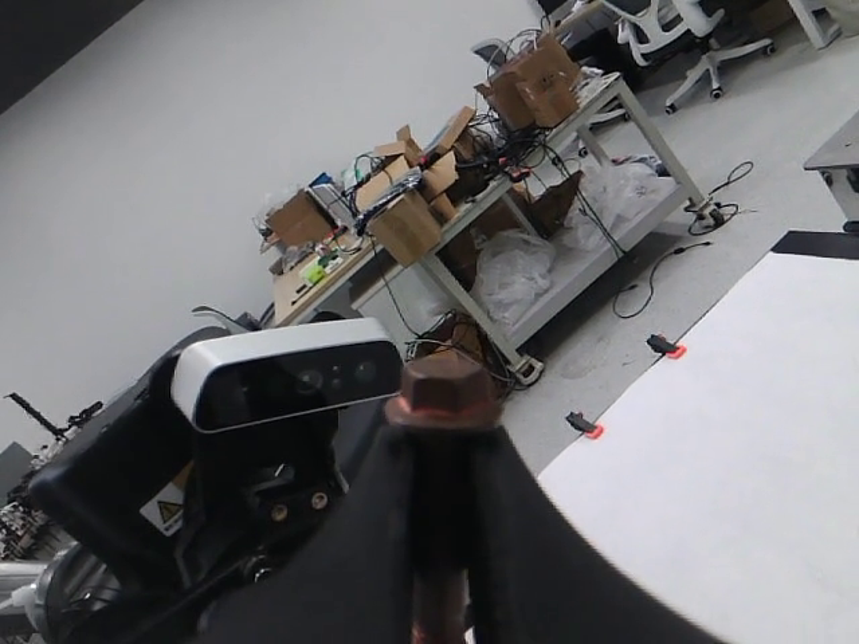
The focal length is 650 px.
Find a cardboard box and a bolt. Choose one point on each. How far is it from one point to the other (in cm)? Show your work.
Cardboard box: at (407, 228), depth ≈ 243.7 cm
Bolt: at (446, 392), depth ≈ 10.6 cm
Gap across the image ≈ 28.1 cm
Depth gap = 243.7 − 10.6 = 233.1 cm
Total distance = √(gap across the image² + depth gap²) = √(28.1² + 233.1²) = 234.8 cm
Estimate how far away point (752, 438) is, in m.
0.575
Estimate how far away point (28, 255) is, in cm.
418.4
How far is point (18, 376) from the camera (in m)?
4.213
